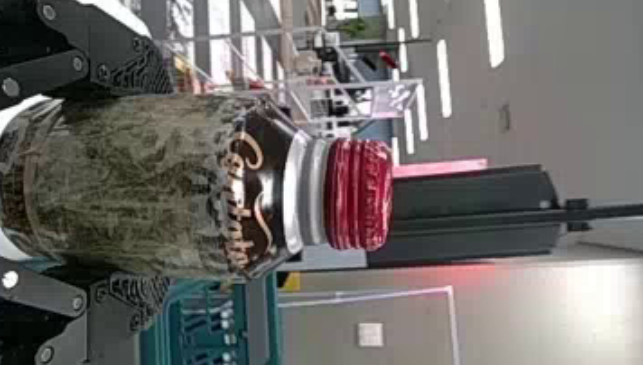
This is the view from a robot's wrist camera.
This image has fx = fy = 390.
The point at (564,9) lies at roughly 2.99 meters from the camera.
Along the camera's viewing axis, the bottle near (194,185) is 0.11 meters out.
The depth at the point at (620,37) is 2.41 meters.
Out of the point at (569,167) and the point at (497,158), the one further from the camera is the point at (497,158).
The point at (504,143) lies at a distance from the bottle near (194,185) of about 4.27 meters.
Of the point at (504,143) and the point at (412,9), the shallower in depth is the point at (504,143).
In camera coordinates, the point at (217,13) has a depth of 3.70 meters.
The distance of the point at (564,9) from the point at (412,9) is about 3.68 meters.
